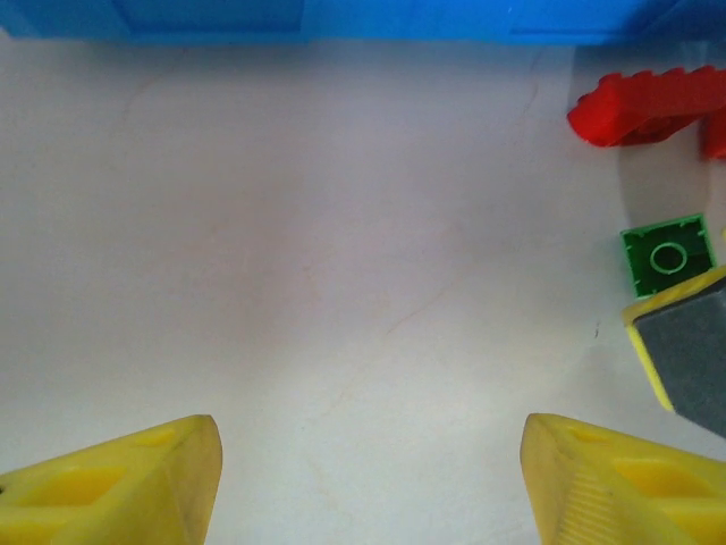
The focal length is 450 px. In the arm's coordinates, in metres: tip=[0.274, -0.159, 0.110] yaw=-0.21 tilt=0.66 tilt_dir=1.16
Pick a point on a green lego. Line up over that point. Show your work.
Green lego: at (669, 252)
Spot straight below the gripper: (335, 401)
Gap right in the image ≈ 0.144 m
Gap up in the image ≈ 0.061 m
Image right, in the arm's axes = (cos(yaw), sin(yaw)) = (cos(-0.21), sin(-0.21)) = (0.978, -0.208)
Image up, in the arm's axes = (-sin(yaw), cos(yaw)) = (0.208, 0.978)
Move = gap right * image right + gap up * image up = 0.144 * (0.978, -0.208) + 0.061 * (0.208, 0.978) = (0.154, 0.030) m
Target = tip + move = (0.274, -0.159) + (0.154, 0.030) = (0.428, -0.129) m
Length of the move = sqrt(0.154^2 + 0.030^2) = 0.157 m
Lined up to begin with (within 0.02 m)? 0.157 >= 0.02, so no
